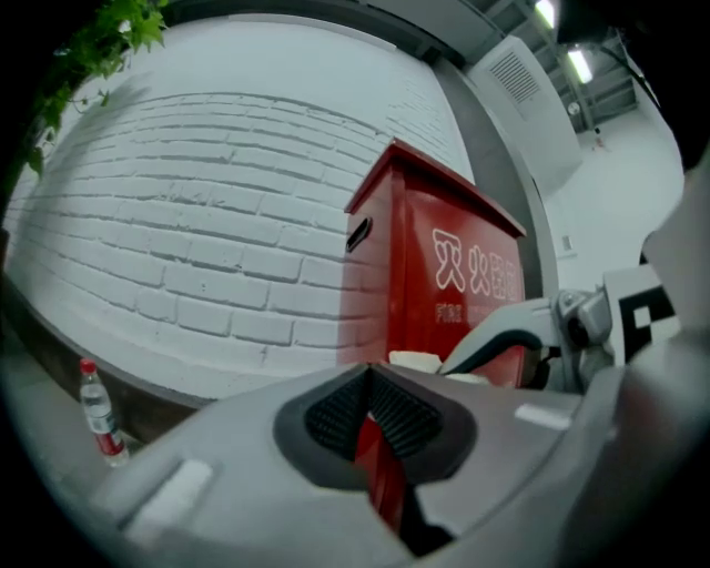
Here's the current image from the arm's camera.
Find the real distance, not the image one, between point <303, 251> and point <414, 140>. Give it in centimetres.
65.2 centimetres
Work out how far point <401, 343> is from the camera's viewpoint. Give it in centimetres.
13.8 centimetres
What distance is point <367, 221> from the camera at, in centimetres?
21.0 centimetres
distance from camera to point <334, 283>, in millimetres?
367 millimetres
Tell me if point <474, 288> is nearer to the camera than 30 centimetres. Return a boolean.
True
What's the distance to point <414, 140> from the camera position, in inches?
21.6 inches
